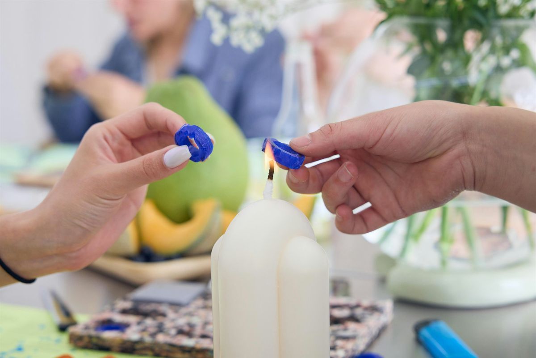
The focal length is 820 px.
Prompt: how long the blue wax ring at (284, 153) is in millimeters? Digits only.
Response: 29

